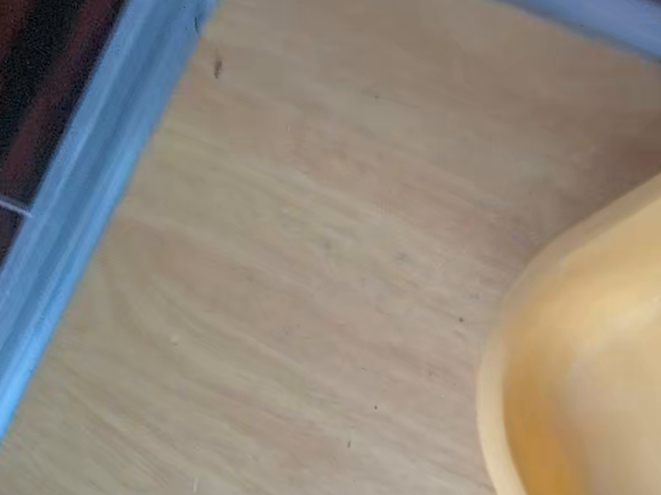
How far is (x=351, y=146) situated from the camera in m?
0.27

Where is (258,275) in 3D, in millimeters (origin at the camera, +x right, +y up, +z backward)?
(-29, -13, -270)

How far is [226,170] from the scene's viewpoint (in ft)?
0.95

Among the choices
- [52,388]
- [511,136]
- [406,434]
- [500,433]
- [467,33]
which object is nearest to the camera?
[500,433]

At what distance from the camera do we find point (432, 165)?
0.844ft

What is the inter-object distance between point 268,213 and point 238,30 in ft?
0.29

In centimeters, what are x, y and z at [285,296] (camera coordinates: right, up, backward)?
(-1.7, -2.1, -26.3)

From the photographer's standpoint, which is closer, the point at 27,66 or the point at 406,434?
the point at 406,434

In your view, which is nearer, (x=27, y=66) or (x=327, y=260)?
(x=327, y=260)

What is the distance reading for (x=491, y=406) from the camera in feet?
0.50

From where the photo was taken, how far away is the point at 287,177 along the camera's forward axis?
27.9 centimetres

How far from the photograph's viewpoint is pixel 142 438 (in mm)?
269

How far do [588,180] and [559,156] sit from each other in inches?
0.64

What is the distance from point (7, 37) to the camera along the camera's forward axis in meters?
0.33

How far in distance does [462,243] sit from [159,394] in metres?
0.15

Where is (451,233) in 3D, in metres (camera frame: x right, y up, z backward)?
(0.053, 0.006, -0.246)

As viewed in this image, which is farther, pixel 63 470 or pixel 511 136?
pixel 63 470

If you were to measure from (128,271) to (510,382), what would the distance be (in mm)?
196

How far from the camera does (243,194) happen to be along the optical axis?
0.931ft

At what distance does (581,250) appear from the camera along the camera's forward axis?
15.9cm

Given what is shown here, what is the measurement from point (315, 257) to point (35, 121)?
0.547ft

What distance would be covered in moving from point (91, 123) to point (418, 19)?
16.6 centimetres

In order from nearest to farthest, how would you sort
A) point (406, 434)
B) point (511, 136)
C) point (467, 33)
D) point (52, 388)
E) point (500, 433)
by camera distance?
point (500, 433) < point (406, 434) < point (511, 136) < point (467, 33) < point (52, 388)
